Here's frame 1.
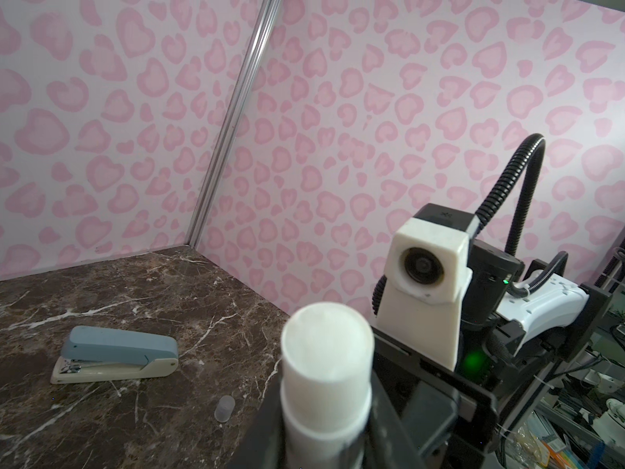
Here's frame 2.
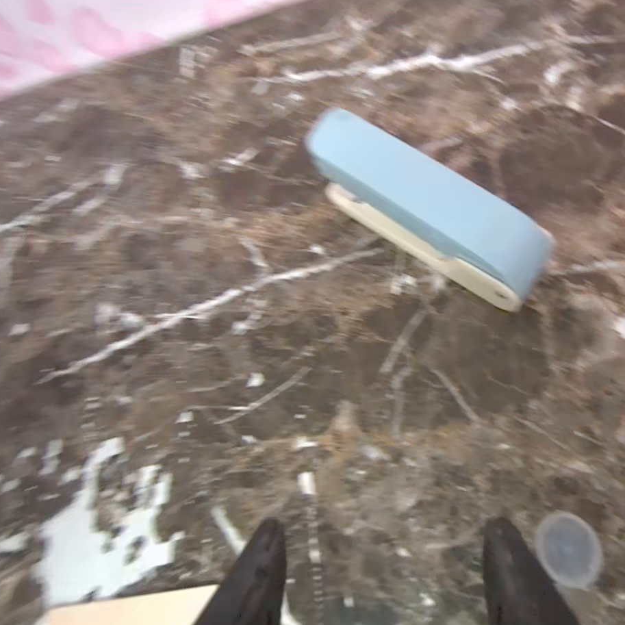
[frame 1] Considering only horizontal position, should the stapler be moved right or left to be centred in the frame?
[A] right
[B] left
A
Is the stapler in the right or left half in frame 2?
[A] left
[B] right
B
